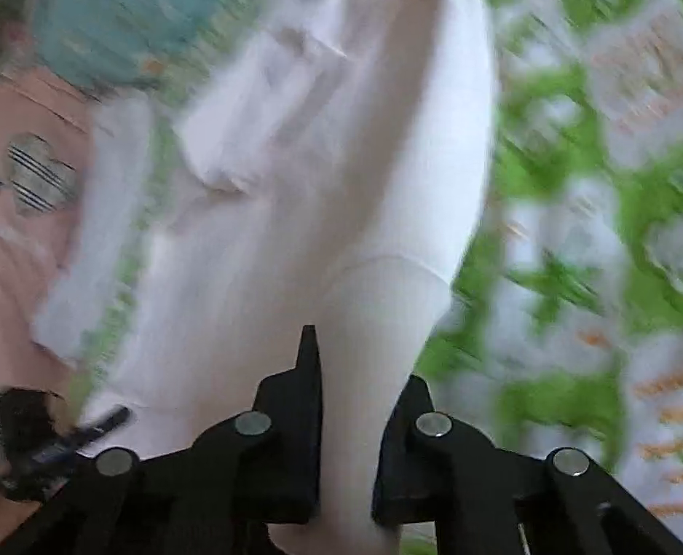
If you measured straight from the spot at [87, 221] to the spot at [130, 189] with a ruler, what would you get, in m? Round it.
0.17

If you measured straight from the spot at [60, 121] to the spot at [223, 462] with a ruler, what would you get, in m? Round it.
1.12

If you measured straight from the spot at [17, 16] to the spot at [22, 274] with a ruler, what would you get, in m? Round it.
0.84

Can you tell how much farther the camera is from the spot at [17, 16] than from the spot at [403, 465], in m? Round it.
0.84

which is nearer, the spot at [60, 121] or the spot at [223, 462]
spot at [223, 462]

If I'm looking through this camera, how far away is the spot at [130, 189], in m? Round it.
0.83

